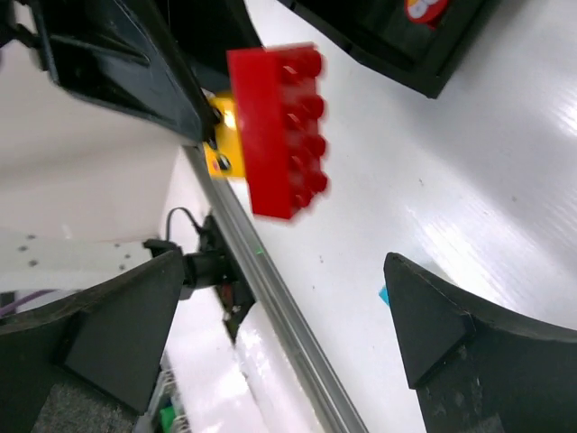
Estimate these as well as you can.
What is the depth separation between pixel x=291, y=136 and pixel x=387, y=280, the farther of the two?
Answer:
roughly 2.2 centimetres
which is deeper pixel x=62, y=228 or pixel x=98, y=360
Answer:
pixel x=62, y=228
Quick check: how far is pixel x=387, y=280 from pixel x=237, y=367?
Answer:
roughly 54.7 centimetres
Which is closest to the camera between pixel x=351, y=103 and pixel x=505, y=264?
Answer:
pixel x=505, y=264
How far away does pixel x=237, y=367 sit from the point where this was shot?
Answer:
roughly 61.5 centimetres
